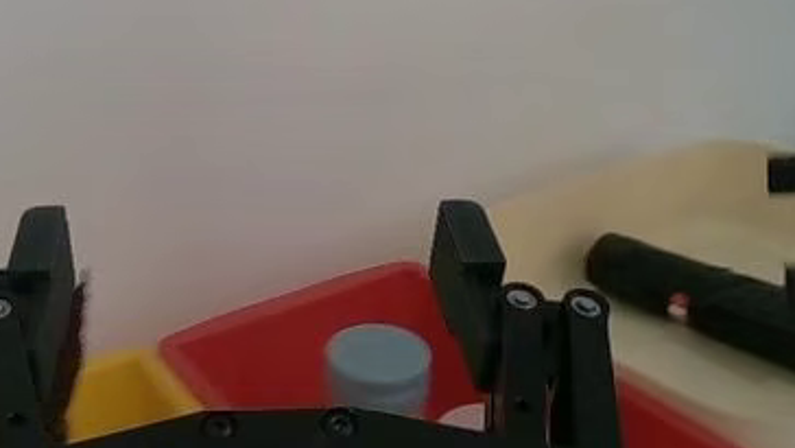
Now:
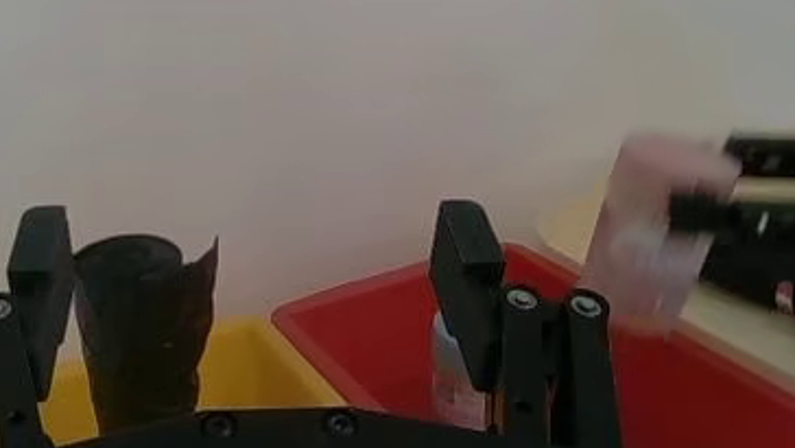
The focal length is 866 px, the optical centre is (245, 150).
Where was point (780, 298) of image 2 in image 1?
[674, 309]
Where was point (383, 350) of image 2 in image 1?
[277, 377]
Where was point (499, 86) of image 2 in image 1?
[396, 97]
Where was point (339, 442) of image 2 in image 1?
on the gripper
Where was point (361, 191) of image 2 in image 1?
[255, 208]
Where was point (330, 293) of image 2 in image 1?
[221, 320]
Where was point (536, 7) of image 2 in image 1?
[433, 16]
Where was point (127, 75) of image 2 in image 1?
out of view
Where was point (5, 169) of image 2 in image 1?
out of view
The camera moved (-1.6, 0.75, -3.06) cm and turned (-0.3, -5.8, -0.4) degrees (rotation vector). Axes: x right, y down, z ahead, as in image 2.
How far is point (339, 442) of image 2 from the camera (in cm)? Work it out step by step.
Same point in image 1: it moves with the camera, so can't triangulate
Estimated depth ≈ 11.1 cm
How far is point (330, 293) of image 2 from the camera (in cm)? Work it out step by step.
Same point in image 1: (221, 320)
Lens distortion: small
Corrected for the turn = (221, 320) rotated by (0.3, 5.8, 0.4) degrees = (308, 316)
Disparity in y = 316 - 293 = 23 px
Pixels from centre = 316 - 150 = 166 px
Depth = (focal length × move down - pixels from centre × move ahead) / disparity = (866 × 0.75 - 166 × (-3.06)) / 23 = (649.5 - (-507.96)) / 23 = 1157.46 / 23 = 50.3 cm
